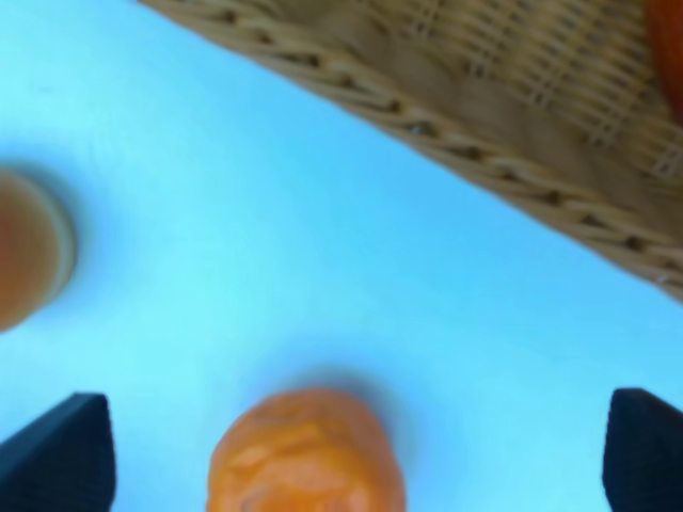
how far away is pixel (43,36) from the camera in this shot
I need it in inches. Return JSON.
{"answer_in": 9.7}
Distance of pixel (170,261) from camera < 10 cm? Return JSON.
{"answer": false}
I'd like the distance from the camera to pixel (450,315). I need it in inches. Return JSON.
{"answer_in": 10.2}
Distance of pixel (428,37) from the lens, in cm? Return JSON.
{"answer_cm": 22.8}
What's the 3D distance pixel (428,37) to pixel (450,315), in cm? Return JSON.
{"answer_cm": 10.6}
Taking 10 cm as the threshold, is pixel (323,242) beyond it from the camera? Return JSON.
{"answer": true}
